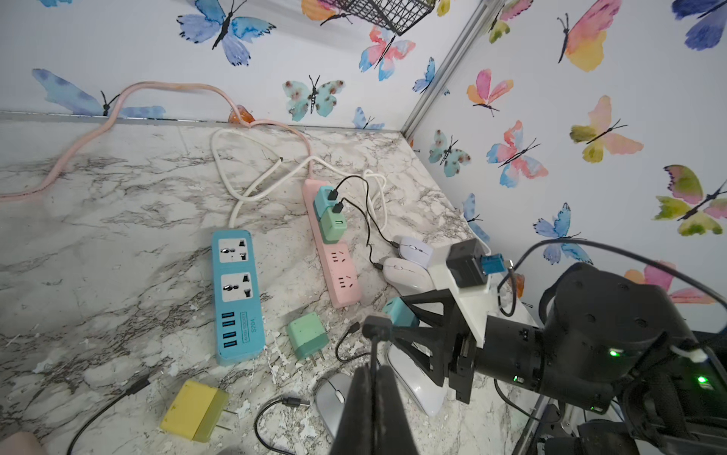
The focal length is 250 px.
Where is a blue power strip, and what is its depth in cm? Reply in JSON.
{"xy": [238, 308], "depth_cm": 30.7}
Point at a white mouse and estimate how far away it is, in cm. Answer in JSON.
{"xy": [405, 273], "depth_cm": 48.0}
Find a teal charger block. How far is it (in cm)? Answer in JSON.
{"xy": [402, 316], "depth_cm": 31.4}
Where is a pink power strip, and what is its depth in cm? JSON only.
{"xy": [339, 269], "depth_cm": 41.0}
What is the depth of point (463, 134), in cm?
76.3
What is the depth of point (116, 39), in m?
0.34
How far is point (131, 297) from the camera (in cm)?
28.8
